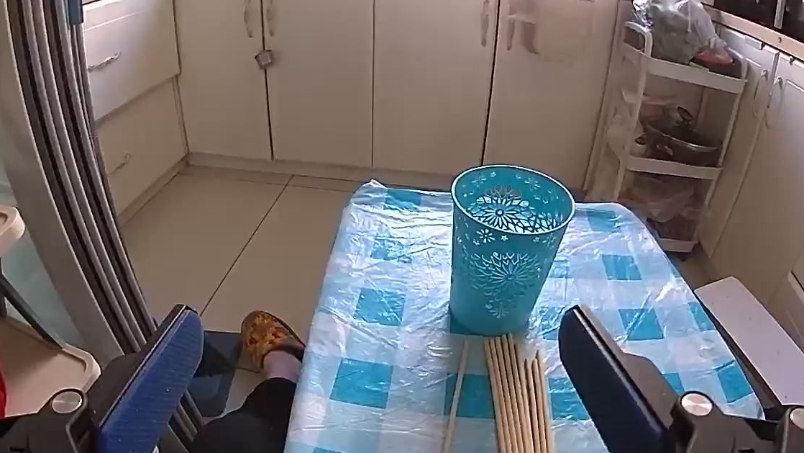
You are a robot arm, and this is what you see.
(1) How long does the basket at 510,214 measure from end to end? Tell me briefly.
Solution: around 19.0 cm
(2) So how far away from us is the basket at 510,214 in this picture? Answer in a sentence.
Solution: That's 50.8 cm.
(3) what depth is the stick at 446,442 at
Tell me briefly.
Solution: Close to 35.0 cm.
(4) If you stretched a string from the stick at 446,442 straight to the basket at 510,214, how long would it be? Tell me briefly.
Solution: Around 27.1 cm.
